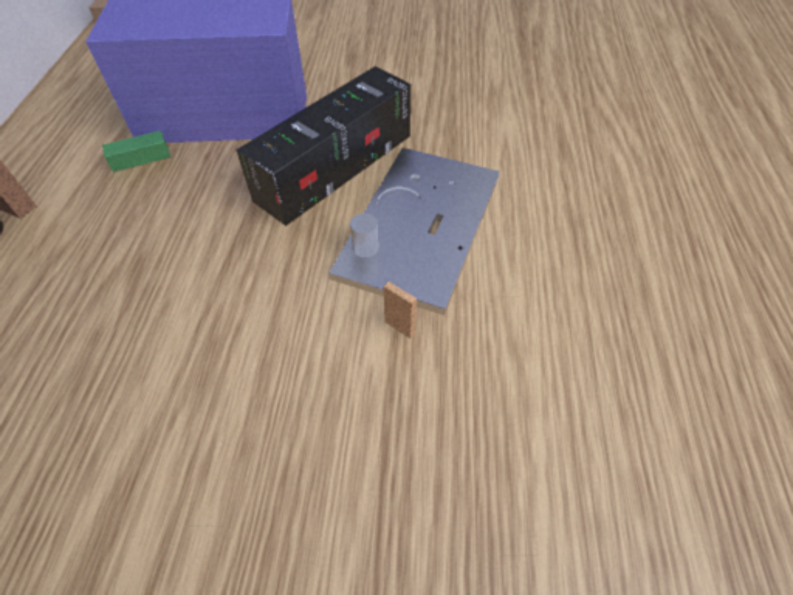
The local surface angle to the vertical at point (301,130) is 90°.
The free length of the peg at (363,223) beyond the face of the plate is 1.3 in.
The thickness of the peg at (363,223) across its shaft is 1.0 in.
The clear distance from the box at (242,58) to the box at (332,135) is 1.6 in.
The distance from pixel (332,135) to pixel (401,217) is 4.1 in.
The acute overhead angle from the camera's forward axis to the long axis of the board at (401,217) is 21°.
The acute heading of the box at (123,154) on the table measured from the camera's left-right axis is 24°.
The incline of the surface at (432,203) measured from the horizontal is 0°.
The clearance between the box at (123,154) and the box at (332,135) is 5.0 in.
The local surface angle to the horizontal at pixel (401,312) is 90°.
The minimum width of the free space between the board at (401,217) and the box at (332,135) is 0.5 in.
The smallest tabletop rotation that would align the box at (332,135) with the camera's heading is 42°.
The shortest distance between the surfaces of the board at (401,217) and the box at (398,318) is 0.8 in.
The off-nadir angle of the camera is 36°.
